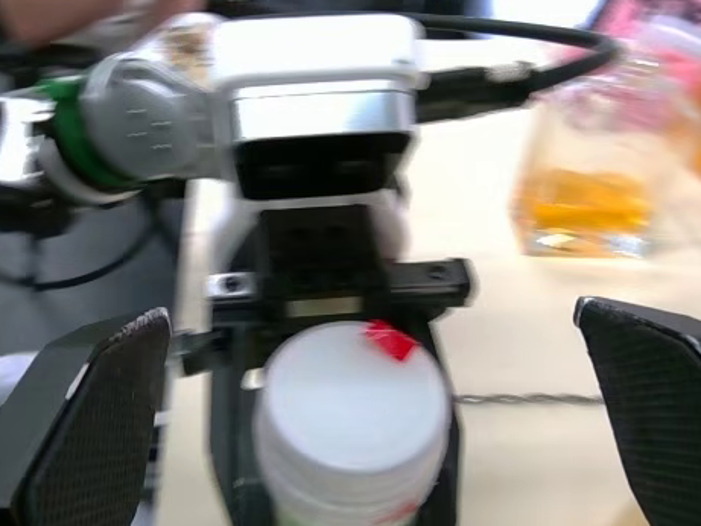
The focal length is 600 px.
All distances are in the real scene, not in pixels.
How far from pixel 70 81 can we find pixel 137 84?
2.12 inches

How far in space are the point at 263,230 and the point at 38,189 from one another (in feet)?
0.651

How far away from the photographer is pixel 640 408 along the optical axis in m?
0.086

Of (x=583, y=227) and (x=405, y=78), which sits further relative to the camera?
(x=583, y=227)

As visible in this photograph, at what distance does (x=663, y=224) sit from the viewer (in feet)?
1.613

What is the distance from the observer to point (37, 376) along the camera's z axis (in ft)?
0.226

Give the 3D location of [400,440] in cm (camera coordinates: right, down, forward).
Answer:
(0.9, 3.3, 11.0)

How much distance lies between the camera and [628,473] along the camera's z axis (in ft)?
0.305

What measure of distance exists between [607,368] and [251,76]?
89 millimetres

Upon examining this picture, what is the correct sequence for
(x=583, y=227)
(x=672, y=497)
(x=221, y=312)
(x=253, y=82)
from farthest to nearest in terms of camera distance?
(x=583, y=227) → (x=221, y=312) → (x=253, y=82) → (x=672, y=497)

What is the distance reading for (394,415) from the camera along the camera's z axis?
0.367 ft

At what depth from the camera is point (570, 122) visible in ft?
1.317

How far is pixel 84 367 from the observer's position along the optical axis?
0.070m

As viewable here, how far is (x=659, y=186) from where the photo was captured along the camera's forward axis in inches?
16.39

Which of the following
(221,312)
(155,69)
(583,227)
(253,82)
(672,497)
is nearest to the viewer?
(672,497)

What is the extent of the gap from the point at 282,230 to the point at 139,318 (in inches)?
3.36

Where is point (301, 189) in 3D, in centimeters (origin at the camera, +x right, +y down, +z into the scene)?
(-1.3, -2.0, 15.9)

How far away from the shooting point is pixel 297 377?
0.377ft

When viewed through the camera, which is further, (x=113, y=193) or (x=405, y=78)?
(x=113, y=193)

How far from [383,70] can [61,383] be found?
94mm

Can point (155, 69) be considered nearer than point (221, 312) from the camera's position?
No

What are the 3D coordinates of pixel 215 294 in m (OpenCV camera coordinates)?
(-0.039, 0.009, 0.168)

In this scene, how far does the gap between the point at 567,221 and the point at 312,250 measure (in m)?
0.314
